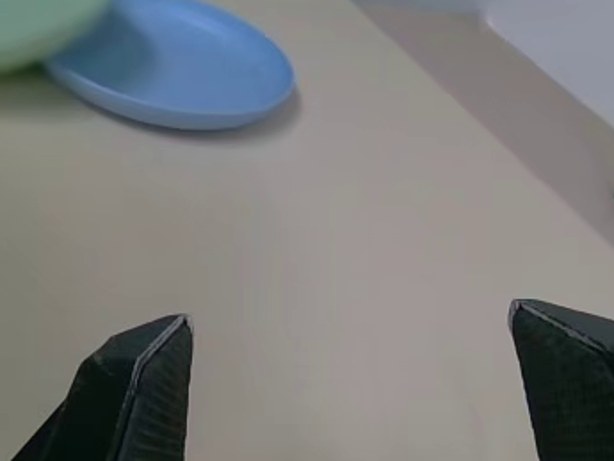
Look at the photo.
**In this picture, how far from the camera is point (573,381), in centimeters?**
It's roughly 8.1 cm from the lens.

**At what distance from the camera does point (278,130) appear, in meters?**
0.501 m or so.

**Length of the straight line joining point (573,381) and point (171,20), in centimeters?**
~54.2 cm

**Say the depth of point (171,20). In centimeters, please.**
I'd estimate 57.2 cm.

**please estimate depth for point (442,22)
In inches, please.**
Approximately 32.9 in.

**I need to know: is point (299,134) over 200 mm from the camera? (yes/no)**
Yes.

